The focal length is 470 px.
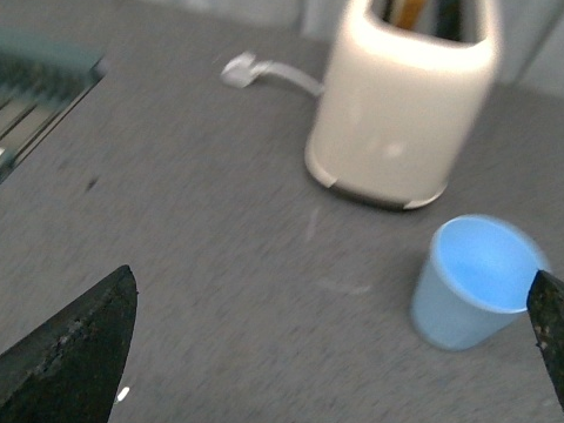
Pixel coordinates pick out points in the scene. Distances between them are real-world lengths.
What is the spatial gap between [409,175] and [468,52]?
112 millimetres

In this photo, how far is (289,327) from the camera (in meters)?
0.36

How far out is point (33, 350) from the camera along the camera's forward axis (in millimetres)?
73

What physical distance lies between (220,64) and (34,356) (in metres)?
0.56

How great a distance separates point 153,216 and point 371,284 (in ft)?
0.65

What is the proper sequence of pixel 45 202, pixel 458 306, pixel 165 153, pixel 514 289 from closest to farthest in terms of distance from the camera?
1. pixel 458 306
2. pixel 514 289
3. pixel 45 202
4. pixel 165 153

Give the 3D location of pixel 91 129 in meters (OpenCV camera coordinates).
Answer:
(-0.198, -0.085, 0.485)

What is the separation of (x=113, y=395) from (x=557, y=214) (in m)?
0.49

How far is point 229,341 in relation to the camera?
34.8 cm

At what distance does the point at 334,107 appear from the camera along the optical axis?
15.31 inches

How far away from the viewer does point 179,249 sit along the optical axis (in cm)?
39.5

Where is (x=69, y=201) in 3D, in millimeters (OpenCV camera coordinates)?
(-189, -9, 418)

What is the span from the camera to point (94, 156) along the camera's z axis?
458mm

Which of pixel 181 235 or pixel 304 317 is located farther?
pixel 181 235

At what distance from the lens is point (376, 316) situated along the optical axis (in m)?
0.37

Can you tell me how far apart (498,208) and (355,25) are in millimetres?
240

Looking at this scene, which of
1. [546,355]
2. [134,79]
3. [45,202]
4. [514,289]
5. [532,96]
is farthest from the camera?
[532,96]

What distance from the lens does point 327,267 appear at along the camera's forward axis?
1.304 ft

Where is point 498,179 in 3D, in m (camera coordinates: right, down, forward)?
(0.230, -0.034, 0.494)

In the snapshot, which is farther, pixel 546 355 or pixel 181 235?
pixel 181 235

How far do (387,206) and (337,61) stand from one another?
14.7cm

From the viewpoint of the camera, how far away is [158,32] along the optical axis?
627mm

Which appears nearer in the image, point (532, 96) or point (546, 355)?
point (546, 355)
